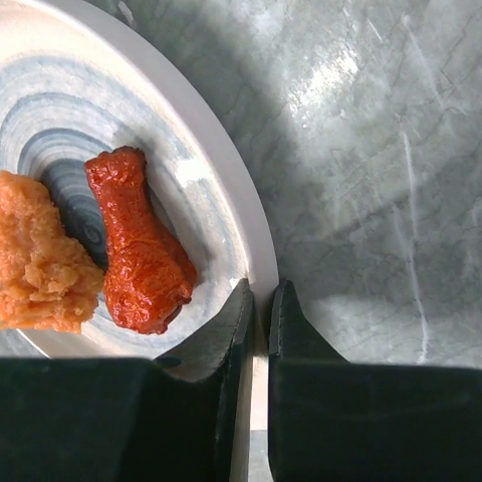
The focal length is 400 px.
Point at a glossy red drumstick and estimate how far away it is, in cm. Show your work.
Location: (143, 251)
Edge pixels: (129, 147), (158, 333)
Span in pixels = sqrt((158 - 129)^2 + (333 - 147)^2) = 188 px
Real span ≈ 6.7 cm
Distance from the camera = focal length * real span / span in pixels = 400 * 6.7 / 188 = 14.3 cm
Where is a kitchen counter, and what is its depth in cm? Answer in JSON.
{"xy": [433, 200], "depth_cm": 11.4}
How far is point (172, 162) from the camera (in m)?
0.136
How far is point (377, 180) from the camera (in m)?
0.119
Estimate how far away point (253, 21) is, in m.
0.113
